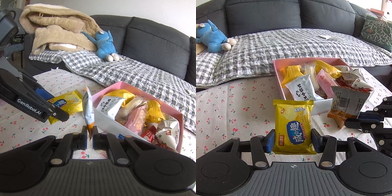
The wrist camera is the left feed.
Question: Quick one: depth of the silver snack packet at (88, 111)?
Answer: 12.0 cm

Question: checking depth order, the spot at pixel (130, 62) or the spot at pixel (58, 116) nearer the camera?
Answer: the spot at pixel (58, 116)

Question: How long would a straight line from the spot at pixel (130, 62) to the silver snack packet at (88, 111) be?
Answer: 69.7 cm

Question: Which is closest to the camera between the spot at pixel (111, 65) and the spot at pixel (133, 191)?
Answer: the spot at pixel (133, 191)

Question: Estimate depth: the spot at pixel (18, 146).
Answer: 17.3 cm

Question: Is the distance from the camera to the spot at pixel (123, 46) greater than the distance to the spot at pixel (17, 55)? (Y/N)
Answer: N

